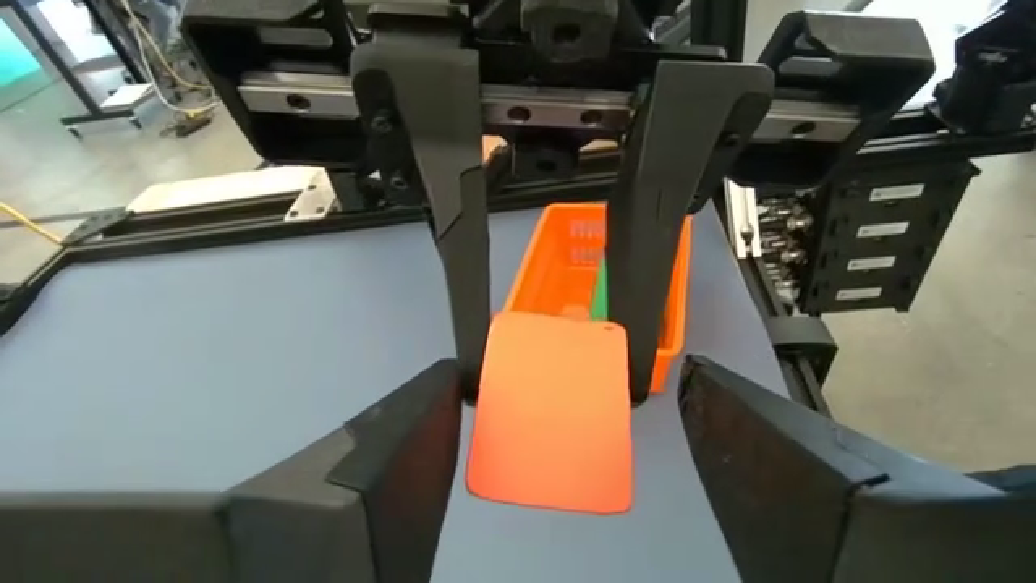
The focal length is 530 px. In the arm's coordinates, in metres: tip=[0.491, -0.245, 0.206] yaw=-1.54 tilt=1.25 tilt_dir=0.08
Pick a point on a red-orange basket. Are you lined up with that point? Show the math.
Red-orange basket: pixel (557, 266)
Spot straight below the gripper: (570, 387)
Gap right in the image: about -0.005 m
Gap up in the image: about 0.280 m
Image right, in the arm's axes = (cos(yaw), sin(yaw)) = (cos(-1.54), sin(-1.54)) = (0.031, -1.000)
Image up, in the arm's axes = (-sin(yaw), cos(yaw)) = (1.000, 0.031)
Move = gap right * image right + gap up * image up = -0.005 * (0.031, -1.000) + 0.280 * (1.000, 0.031) = (0.280, 0.014) m
Goal = tip + move = (0.491, -0.245) + (0.280, 0.014) = (0.771, -0.231) m
Distance to move = sqrt(0.280^2 + 0.014^2) = 0.280 m
Lined up (within 0.02 m)? 0.280 >= 0.02, so no
